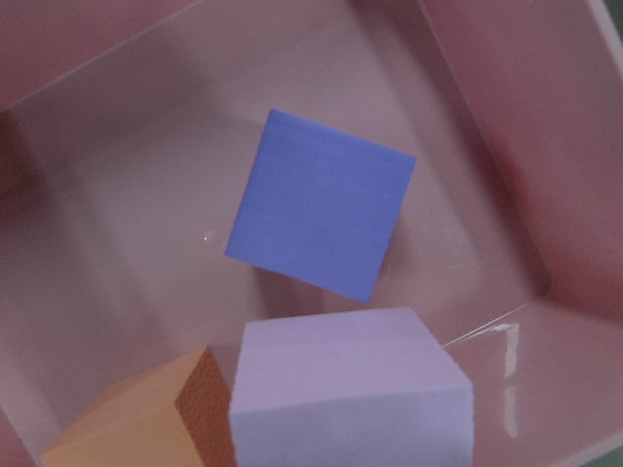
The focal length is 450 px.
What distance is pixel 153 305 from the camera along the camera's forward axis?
0.24m

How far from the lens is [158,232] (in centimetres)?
23.8

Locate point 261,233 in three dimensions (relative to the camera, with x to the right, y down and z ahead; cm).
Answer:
(-2.0, 0.0, 17.7)

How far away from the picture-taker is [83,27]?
214mm

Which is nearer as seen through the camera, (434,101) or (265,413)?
(265,413)

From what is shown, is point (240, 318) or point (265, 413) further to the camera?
point (240, 318)

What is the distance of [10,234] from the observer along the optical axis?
23.8 centimetres

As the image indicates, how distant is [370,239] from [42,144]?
0.589 ft

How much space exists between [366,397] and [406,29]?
196mm

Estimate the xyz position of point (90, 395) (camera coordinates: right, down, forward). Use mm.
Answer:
(-121, 90, 245)

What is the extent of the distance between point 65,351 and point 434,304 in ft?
0.66

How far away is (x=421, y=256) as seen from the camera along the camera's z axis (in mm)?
239

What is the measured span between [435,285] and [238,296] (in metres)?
0.11

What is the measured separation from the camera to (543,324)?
0.735 ft

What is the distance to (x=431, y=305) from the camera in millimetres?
241

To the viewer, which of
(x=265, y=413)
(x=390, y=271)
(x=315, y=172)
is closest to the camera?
(x=265, y=413)

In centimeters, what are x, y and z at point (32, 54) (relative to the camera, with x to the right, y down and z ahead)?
(-13.3, -8.5, 21.4)

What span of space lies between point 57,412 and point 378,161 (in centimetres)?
22.0

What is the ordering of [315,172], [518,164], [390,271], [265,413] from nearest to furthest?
[265,413]
[315,172]
[518,164]
[390,271]

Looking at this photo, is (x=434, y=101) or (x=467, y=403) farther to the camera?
(x=434, y=101)

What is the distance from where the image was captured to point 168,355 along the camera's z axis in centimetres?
24.3

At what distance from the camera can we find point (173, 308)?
0.791 ft

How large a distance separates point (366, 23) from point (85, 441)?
230 mm
